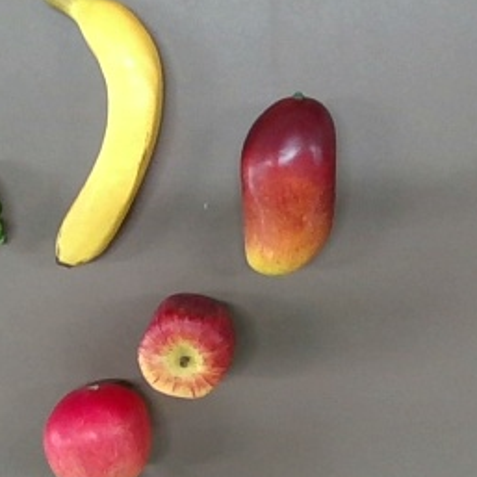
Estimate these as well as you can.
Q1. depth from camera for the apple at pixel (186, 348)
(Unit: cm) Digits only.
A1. 49.2

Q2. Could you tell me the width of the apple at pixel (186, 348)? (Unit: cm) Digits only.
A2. 6.1

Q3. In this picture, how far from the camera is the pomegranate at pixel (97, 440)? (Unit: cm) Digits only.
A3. 50.9

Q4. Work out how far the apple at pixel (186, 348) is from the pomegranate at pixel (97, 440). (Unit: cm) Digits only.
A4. 9.6

